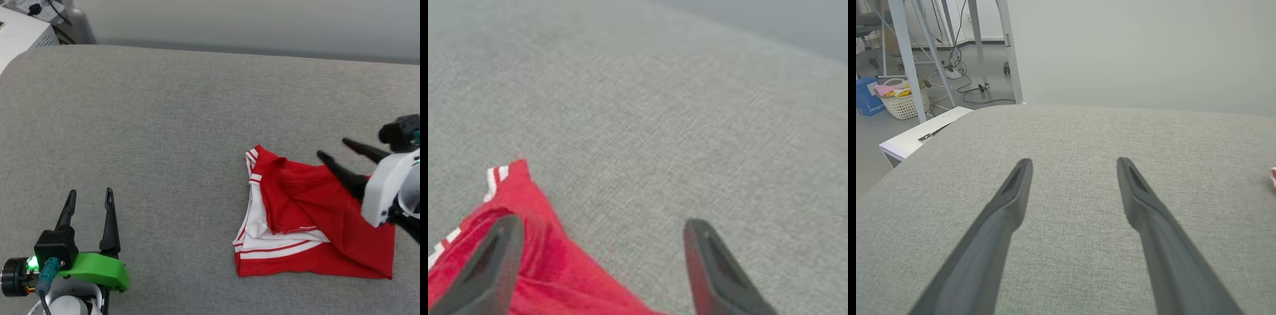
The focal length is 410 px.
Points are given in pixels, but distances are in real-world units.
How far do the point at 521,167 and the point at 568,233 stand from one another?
0.045 meters

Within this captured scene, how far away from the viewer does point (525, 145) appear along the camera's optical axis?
26.4cm

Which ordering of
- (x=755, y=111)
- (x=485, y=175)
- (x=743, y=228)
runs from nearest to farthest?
(x=743, y=228) < (x=485, y=175) < (x=755, y=111)

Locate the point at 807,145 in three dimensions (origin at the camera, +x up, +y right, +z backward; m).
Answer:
(0.006, 0.101, -0.262)

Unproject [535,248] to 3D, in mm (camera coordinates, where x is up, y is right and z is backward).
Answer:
(-40, -46, -175)

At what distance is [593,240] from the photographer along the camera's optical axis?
0.219 m

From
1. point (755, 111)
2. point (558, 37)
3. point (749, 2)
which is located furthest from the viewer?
point (749, 2)

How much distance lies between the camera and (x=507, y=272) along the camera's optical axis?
0.088 m

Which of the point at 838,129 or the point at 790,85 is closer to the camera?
the point at 838,129

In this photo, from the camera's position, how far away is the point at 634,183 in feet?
0.796

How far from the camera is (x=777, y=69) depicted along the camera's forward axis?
0.316 metres

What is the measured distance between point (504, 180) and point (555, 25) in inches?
7.50

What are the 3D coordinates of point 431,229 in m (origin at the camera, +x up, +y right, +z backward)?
(-0.042, -0.123, -0.228)

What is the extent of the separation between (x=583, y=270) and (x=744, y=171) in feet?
0.391

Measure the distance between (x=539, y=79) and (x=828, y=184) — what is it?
0.205 m

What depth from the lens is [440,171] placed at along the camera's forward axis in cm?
25.4

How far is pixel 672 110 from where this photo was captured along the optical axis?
281 millimetres

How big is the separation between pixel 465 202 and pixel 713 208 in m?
0.147

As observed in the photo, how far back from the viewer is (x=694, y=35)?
34.4 cm

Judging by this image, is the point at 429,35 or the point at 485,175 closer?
the point at 485,175

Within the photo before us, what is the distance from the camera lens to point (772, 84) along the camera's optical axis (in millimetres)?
303

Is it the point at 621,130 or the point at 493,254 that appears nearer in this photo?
the point at 493,254

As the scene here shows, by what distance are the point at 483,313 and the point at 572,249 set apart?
0.108 m
